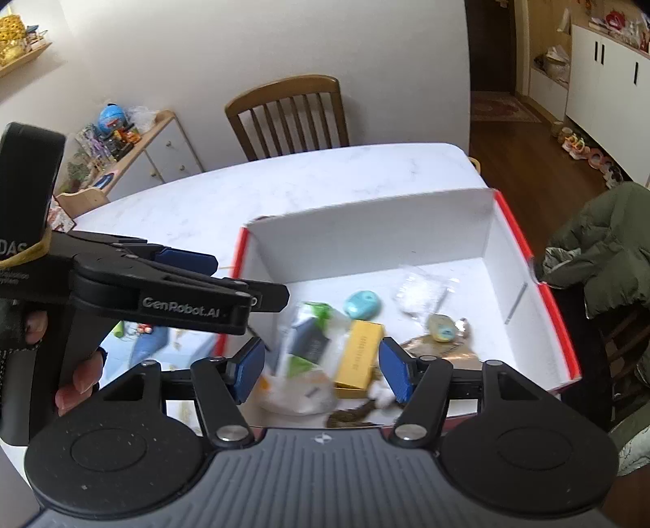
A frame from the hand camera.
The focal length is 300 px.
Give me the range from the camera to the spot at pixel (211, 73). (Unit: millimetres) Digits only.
1000
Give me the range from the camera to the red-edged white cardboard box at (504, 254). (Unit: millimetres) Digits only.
275
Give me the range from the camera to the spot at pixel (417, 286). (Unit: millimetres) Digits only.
325
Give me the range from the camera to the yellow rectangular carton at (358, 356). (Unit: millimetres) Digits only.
280
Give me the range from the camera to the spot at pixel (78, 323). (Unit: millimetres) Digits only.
123
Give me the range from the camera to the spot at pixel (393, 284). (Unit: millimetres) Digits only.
359
